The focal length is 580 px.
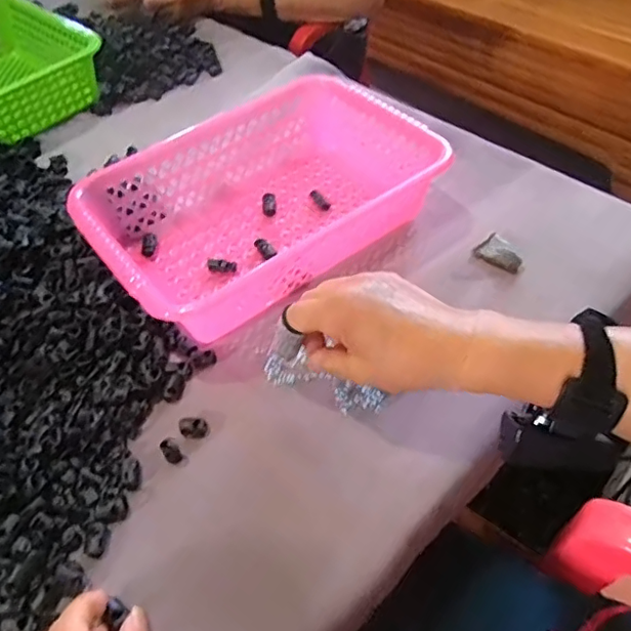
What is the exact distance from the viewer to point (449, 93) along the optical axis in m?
1.55

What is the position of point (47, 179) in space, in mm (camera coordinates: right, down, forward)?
(-299, -151, 644)

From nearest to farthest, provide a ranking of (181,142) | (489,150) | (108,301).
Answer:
(108,301)
(181,142)
(489,150)

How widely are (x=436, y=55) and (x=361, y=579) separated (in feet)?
4.79

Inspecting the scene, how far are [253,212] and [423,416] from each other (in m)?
0.29

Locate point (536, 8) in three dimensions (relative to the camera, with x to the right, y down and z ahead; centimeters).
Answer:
(51.7, -71.9, 135.3)

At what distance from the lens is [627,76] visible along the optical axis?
1.15 meters

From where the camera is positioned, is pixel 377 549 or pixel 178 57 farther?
pixel 178 57

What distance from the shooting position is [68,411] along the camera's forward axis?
449mm

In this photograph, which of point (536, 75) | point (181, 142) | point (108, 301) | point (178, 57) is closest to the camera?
point (108, 301)

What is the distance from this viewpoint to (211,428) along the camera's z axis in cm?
44.0

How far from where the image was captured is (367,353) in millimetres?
362

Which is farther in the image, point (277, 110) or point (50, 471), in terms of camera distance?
point (277, 110)

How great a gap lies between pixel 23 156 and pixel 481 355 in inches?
23.27

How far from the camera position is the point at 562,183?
0.61 metres

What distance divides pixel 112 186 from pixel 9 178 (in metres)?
0.17

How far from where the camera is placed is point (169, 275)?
54.7 cm

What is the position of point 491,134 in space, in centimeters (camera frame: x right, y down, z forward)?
(45.0, -46.3, 147.9)

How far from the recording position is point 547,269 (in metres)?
0.54

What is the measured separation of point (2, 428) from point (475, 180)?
498 millimetres

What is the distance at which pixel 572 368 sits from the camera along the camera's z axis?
0.34m

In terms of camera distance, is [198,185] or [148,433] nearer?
[148,433]

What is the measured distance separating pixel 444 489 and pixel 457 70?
135.4 cm
